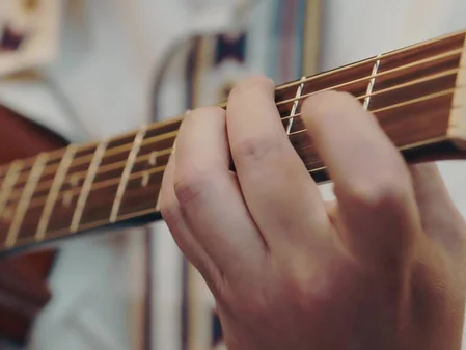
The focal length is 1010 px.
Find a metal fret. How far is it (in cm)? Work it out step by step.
Position in the image: (55, 190)
Edge pixels: (36, 239), (73, 144)
Size in the image = sqrt((73 - 36)^2 + (239 - 144)^2) = 102 px
Actual size ≈ 4.8 cm
Distance = focal length * actual size / size in the image = 1010 * 4.8 / 102 = 47.5 cm
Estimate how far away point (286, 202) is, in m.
0.330
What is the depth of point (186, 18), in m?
0.568
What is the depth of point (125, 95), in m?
0.618
